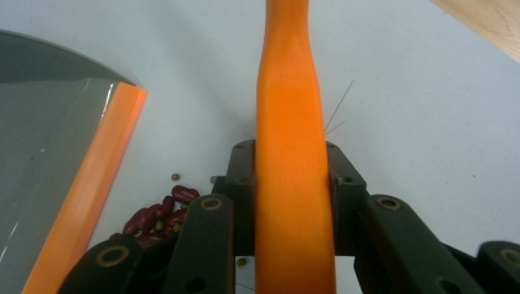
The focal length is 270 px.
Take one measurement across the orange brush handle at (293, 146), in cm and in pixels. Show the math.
True size ≈ 2.3 cm
Endpoints: (256, 148), (325, 146)
Size in the image = sqrt((325 - 256)^2 + (148 - 146)^2) = 69 px
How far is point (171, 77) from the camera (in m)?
0.173
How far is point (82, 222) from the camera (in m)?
0.134
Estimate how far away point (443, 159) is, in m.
0.160
